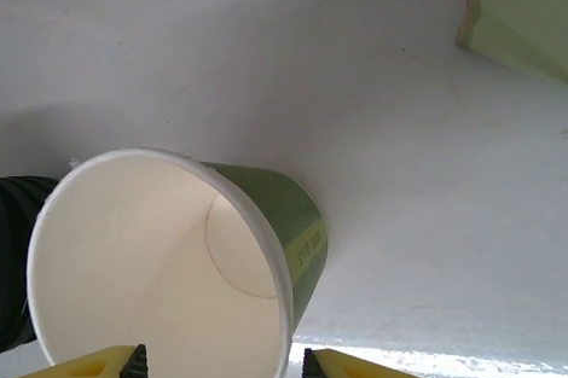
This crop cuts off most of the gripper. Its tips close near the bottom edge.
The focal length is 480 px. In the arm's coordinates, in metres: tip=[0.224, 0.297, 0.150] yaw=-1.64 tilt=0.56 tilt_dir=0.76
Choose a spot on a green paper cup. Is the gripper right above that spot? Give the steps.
Green paper cup: pixel (179, 255)
Where the gripper would land: (280, 316)
Gap right in the picture ~ -0.075 m
Gap up in the picture ~ -0.006 m, after correcting for the viewing angle (in raw pixels, the point is above the landing spot)
Picture right, in the arm's axes = (cos(yaw), sin(yaw)) = (cos(-1.64), sin(-1.64)) = (-0.069, -0.998)
Picture up, in the arm's axes = (-sin(yaw), cos(yaw)) = (0.998, -0.069)
Move = gap right * picture right + gap up * picture up = -0.075 * (-0.069, -0.998) + (-0.006) * (0.998, -0.069) = (-0.001, 0.075) m
Goal = tip + move = (0.224, 0.297) + (-0.001, 0.075) = (0.223, 0.372) m
Distance to move = sqrt((-0.001)**2 + 0.075**2) = 0.075 m
Lined up (within 0.02 m)? 0.075 >= 0.02, so no
